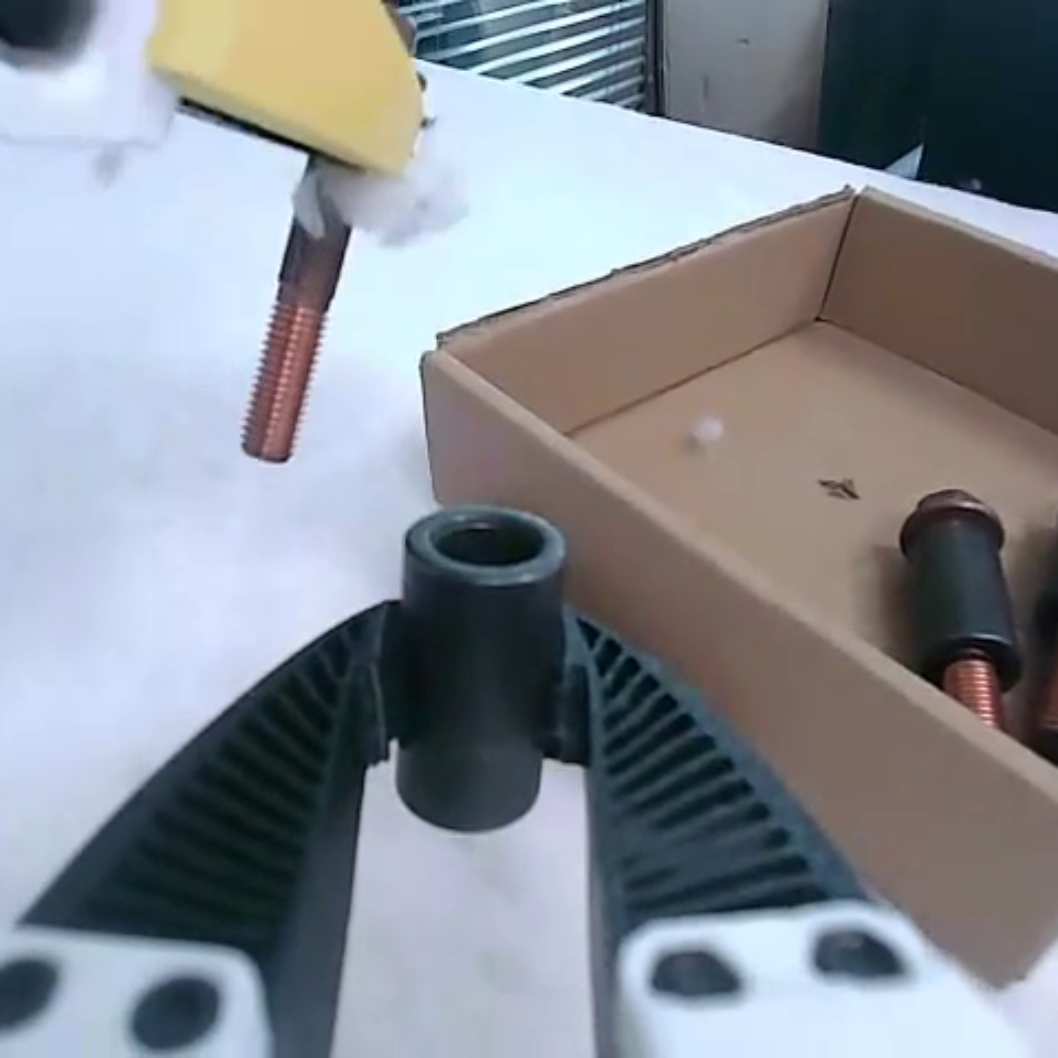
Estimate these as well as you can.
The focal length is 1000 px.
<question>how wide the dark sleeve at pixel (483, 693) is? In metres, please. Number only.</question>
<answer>0.024</answer>
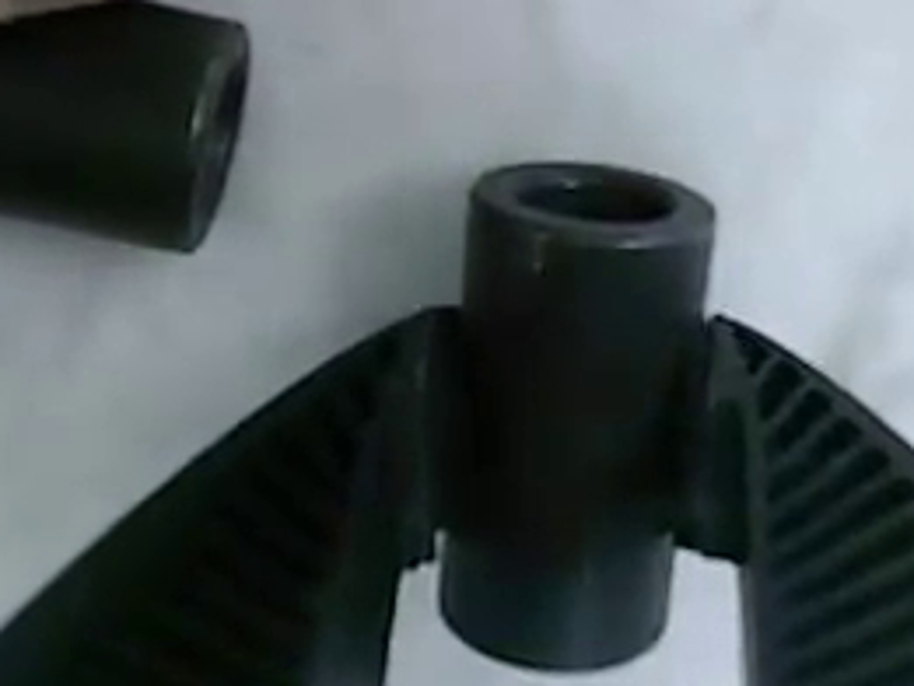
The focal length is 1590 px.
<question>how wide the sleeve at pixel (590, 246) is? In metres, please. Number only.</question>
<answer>0.016</answer>
